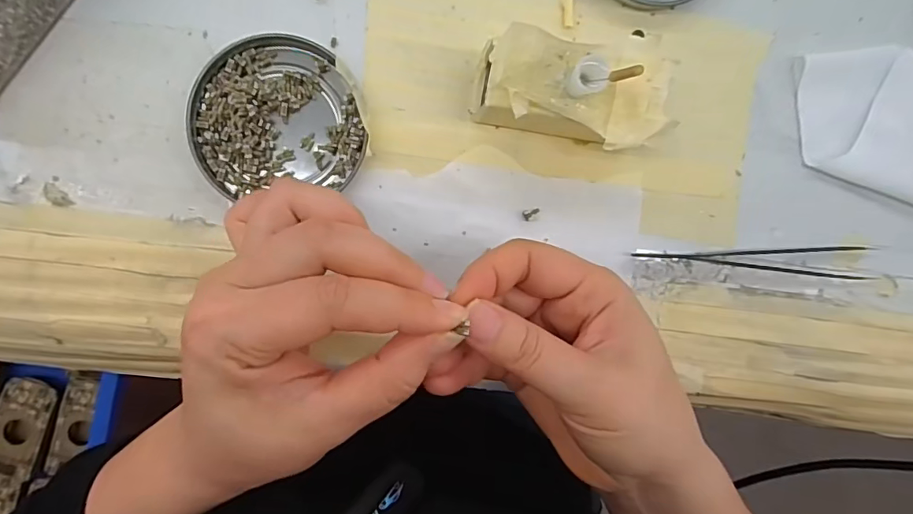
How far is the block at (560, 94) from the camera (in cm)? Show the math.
Edges: (480, 78), (666, 98)
True span across the view ≈ 8.4 cm
Span in the image = √((666 − 480)² + (98 − 78)²) = 187 px
Focal length ≈ 510 px
Distance from the camera = focal length × true span / span in the image = 510 × 8.4 / 187 = 22.9 cm
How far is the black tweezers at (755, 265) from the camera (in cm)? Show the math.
Edges: (632, 252), (872, 250)
True span across the view ≈ 12.3 cm
Span in the image = √((872 − 632)² + (252 − 250)²) = 240 px
Distance from the camera = focal length × true span / span in the image = 510 × 12.3 / 240 = 26.1 cm
